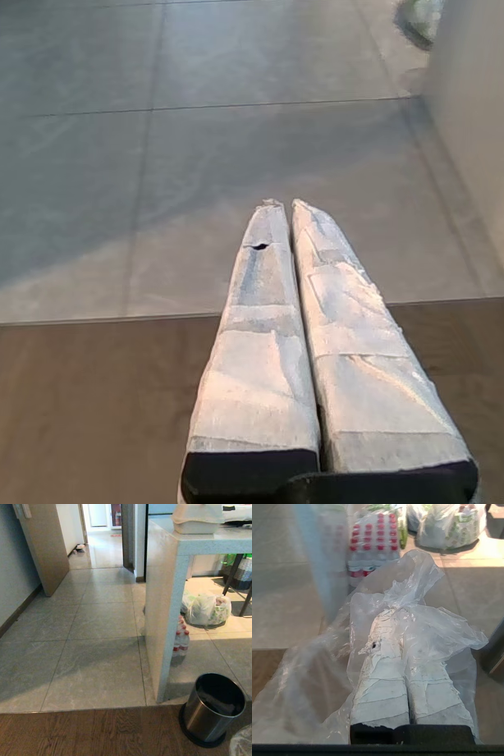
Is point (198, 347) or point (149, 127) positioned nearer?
point (198, 347)

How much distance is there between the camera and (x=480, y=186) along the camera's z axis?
1.031 metres

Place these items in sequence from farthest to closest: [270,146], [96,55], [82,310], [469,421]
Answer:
[96,55] → [270,146] → [82,310] → [469,421]

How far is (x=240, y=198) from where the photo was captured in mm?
1079

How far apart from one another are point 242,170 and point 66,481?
2.245ft

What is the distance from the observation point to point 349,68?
141.8 centimetres

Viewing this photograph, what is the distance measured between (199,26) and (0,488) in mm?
1342

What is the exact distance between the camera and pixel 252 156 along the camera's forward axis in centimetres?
116.9

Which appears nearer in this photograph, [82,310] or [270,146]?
[82,310]

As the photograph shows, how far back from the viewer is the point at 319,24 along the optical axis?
158.8 cm

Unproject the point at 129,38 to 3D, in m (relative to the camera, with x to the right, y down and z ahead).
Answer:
(-0.362, -0.627, 1.547)

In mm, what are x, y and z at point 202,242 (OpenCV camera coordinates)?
(-93, -18, 999)

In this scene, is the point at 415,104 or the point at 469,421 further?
the point at 415,104

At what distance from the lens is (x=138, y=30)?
1.578 metres

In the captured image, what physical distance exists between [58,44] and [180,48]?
14.29 inches

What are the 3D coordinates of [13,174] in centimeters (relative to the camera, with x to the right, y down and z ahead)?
(-51.5, -16.7, 113.4)

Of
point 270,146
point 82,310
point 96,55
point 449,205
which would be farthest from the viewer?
point 96,55

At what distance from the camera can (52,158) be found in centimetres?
116.8

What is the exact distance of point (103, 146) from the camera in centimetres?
119.5

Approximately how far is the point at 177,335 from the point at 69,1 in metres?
1.379

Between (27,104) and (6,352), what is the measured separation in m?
0.731

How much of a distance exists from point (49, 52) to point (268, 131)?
2.379 feet

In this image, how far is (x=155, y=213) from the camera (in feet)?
3.446
